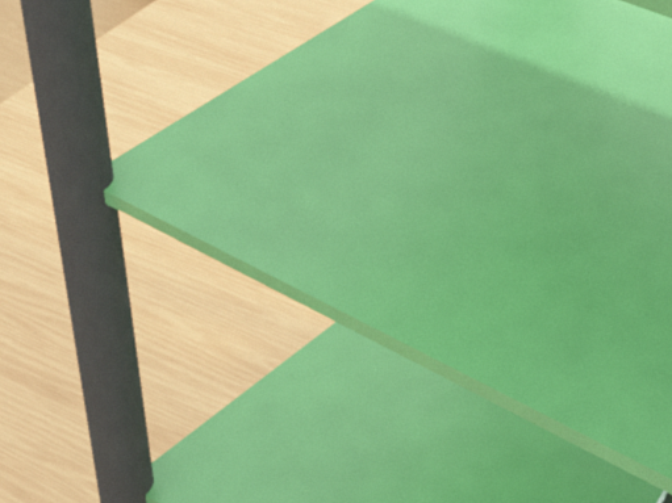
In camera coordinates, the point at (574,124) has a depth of 579 millimeters.
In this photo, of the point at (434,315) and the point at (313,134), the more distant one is the point at (313,134).
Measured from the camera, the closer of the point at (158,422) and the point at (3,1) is the point at (158,422).
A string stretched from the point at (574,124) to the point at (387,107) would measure 62 millimeters.
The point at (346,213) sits 544 millimeters from the camera.
